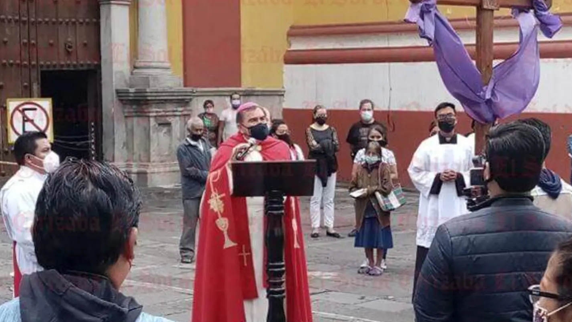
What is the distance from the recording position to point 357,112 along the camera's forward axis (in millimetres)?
19435

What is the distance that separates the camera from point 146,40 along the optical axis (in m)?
18.2

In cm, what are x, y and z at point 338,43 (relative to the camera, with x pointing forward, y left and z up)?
(1992, -101, 226)

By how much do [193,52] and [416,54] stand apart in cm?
411

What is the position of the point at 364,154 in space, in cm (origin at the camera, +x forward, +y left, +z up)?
(1082, -82, 7)

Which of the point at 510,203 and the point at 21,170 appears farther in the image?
the point at 21,170

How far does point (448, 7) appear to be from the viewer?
1773 centimetres

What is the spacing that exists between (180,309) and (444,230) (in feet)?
17.6

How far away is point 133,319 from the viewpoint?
215cm

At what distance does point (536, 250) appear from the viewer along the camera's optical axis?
3594 millimetres

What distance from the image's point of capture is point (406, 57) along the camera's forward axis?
1869 centimetres

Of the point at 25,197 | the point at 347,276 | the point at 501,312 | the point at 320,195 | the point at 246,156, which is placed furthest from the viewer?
the point at 320,195

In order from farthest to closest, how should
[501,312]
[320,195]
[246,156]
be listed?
[320,195]
[246,156]
[501,312]

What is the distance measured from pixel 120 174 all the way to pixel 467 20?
1579cm

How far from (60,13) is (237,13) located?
11.7ft

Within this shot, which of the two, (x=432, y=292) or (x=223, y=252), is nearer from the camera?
(x=432, y=292)

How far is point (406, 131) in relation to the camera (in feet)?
61.1

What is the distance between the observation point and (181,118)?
61.2ft

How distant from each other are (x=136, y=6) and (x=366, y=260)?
9.20 m

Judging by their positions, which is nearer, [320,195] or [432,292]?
[432,292]

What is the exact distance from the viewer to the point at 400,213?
1607 centimetres

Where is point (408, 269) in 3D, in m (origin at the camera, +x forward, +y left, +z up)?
(10.96, -1.31, -1.16)

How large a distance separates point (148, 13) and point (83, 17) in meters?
1.13
